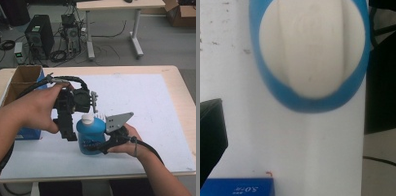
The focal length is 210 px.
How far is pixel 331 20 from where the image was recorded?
0.290 feet

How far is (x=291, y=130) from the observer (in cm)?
31.3

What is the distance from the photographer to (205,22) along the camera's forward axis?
28.2 centimetres

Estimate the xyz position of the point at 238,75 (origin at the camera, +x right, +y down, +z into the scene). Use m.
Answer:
(-0.082, -0.032, 0.296)

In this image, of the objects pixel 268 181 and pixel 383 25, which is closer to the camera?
pixel 268 181

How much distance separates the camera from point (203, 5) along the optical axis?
0.277 metres

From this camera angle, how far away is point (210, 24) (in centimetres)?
28.2

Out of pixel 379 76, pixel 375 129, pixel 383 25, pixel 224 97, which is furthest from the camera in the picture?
pixel 383 25

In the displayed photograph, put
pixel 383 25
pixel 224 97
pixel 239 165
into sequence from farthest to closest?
1. pixel 383 25
2. pixel 239 165
3. pixel 224 97

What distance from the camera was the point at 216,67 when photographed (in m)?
0.295

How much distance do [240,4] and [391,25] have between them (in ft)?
2.353

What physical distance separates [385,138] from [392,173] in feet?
0.648

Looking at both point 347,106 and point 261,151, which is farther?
point 261,151

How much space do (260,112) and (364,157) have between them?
0.860 m

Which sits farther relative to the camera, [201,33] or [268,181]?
[268,181]

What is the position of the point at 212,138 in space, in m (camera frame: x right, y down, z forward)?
(-0.033, 0.016, 0.083)

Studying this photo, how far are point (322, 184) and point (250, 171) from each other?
0.377 ft

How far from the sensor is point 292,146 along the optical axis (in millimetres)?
318

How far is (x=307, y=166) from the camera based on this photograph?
0.325 metres

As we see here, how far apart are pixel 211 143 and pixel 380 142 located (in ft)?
3.379

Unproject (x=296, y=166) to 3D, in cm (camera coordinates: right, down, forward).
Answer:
(-0.2, 10.6, 32.6)

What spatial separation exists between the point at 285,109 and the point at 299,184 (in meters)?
0.127

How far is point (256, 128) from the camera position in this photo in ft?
1.029
